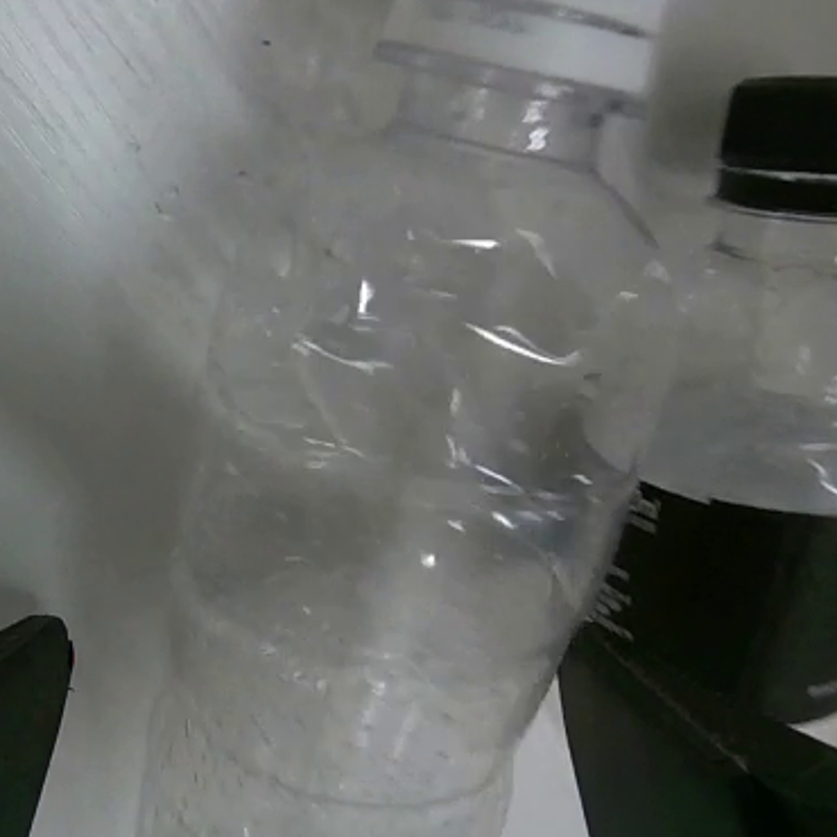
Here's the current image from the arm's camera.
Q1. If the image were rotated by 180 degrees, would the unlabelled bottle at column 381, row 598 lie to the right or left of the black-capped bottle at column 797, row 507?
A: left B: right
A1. B

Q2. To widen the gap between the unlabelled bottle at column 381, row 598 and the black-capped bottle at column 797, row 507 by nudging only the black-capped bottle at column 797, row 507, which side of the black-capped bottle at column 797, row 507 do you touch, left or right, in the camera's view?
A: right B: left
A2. B

